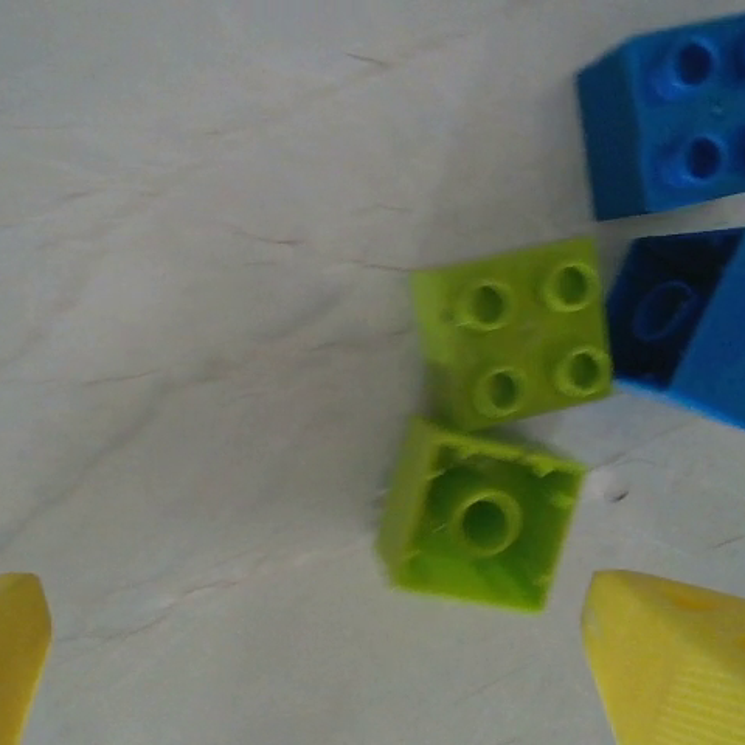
Query: In this gripper-camera view, which is farther from the fingertips: the studs-up green lego at [516, 329] or the tipped blue lego at [706, 322]?
Result: tipped blue lego
Query: gripper too close to the studs-up blue lego at [694, 106]. which way should it move sideways, left or right?
Result: left
Query: Which direction, right or left, gets the tipped blue lego at [706, 322] over to the overturned green lego at [481, 517]?
Result: left
Query: In image coordinates, must the tipped blue lego at [706, 322] move up or down to reach the overturned green lego at [481, 517]?
Result: down
Query: On the screen, to get to the tipped blue lego at [706, 322], which vertical direction does the studs-up blue lego at [694, 106] need to take?
Result: down
